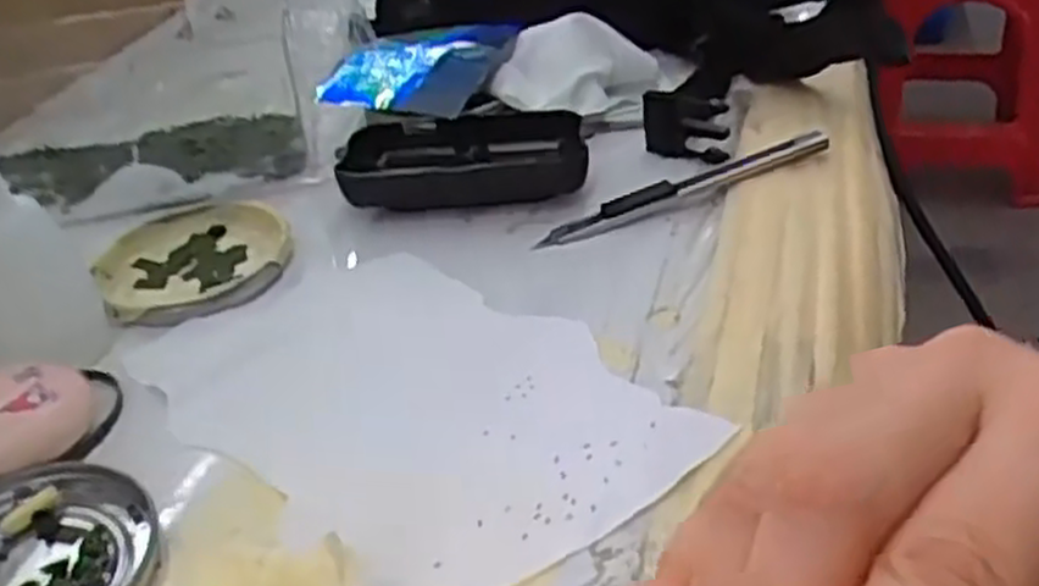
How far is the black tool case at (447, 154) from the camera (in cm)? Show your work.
Endpoints: (334, 171), (589, 151)
Real span ~ 11.6 cm
Span in the image = sqrt((589 - 334)**2 + (171 - 151)**2) = 256 px
Focal length ~ 970 px
Distance = focal length * real span / span in the image = 970 * 11.6 / 256 = 44.0 cm
